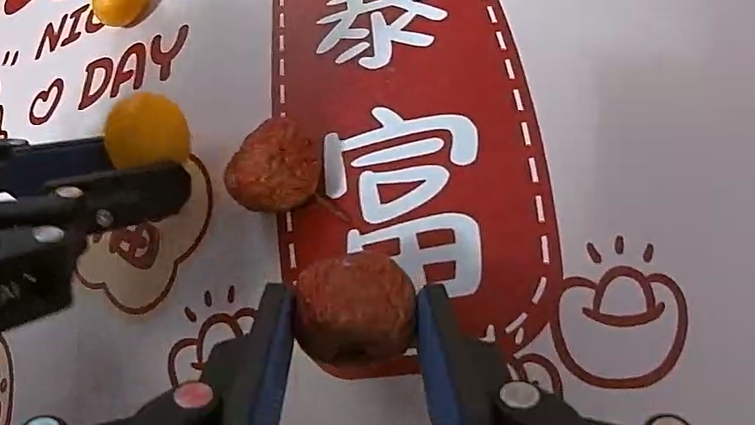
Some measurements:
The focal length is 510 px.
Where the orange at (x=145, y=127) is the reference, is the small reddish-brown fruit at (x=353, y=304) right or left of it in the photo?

right

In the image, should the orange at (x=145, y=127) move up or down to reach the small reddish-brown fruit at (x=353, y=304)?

down

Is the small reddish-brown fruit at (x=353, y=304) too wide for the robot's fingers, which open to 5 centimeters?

no

